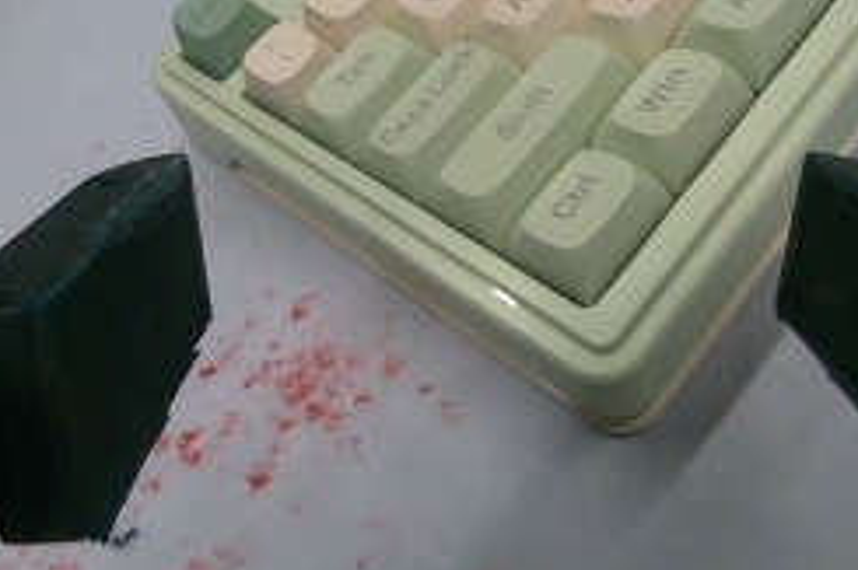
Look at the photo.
the Ctrl key near (593, 218) real width - 17 mm
sensor-to-Ctrl key near (593, 218) distance - 115 mm
